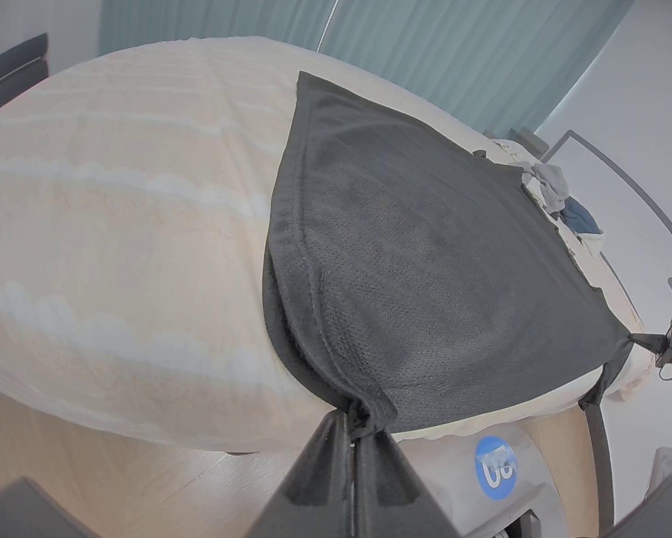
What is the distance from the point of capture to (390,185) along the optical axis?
0.181 meters

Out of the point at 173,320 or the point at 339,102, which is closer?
the point at 173,320

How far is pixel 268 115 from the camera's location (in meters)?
0.197

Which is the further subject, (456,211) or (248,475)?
(248,475)

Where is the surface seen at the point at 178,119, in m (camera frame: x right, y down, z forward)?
(-0.120, -0.115, 0.146)

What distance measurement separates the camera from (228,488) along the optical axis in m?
0.295

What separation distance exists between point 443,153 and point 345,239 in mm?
268

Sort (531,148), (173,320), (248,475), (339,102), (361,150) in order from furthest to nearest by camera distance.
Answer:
(531,148) > (248,475) > (339,102) > (361,150) > (173,320)

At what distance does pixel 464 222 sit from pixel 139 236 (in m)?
0.230

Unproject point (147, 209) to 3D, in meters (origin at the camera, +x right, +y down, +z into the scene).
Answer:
(-0.087, -0.029, 0.092)

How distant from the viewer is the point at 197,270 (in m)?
0.088

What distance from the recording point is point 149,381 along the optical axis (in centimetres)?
7.2

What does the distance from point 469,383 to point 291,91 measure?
363 millimetres

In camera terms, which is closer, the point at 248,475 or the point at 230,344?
the point at 230,344

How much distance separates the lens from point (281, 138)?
6.77 inches

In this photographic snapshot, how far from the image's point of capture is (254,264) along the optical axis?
0.099 m

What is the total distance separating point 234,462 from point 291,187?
18.67 inches

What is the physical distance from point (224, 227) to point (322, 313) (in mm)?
60

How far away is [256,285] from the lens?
0.312 ft

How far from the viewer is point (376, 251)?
0.431 feet

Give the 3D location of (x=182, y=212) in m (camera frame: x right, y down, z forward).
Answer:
(-0.071, -0.027, 0.099)

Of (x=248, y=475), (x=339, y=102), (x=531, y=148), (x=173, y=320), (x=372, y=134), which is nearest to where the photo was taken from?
(x=173, y=320)

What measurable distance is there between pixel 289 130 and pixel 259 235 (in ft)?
0.425
